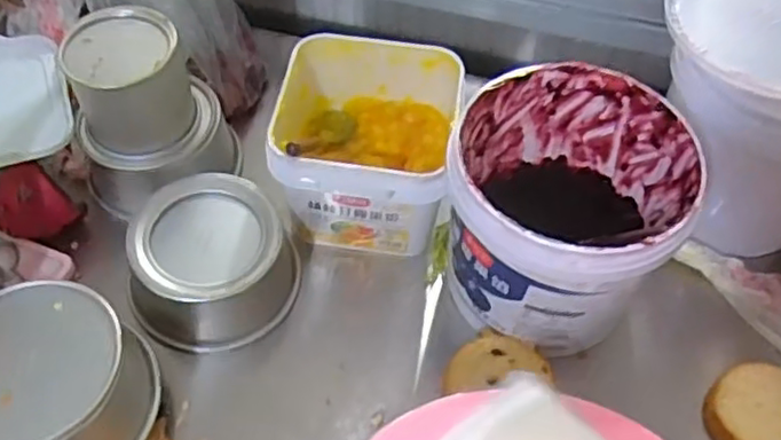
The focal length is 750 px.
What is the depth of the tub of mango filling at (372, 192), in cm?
73.0
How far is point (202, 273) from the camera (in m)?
0.648
